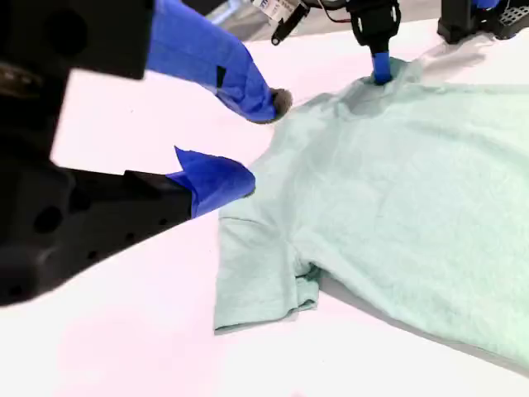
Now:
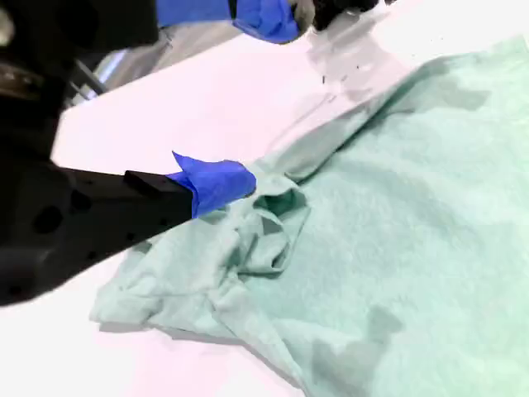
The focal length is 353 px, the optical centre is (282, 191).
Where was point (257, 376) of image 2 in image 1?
[323, 298]
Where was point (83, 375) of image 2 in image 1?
[157, 257]
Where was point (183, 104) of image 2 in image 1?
[298, 61]
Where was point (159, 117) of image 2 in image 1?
[271, 66]
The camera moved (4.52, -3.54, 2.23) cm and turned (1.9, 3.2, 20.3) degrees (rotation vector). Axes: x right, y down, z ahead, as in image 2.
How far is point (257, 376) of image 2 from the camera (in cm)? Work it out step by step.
Match in image 1: (323, 298)
Lens distortion: too large to triangulate
Depth by eye ~ 17.0 cm
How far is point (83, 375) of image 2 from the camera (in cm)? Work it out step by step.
Match in image 1: (157, 257)
Lens distortion: too large to triangulate
Depth by eye ~ 22.9 cm
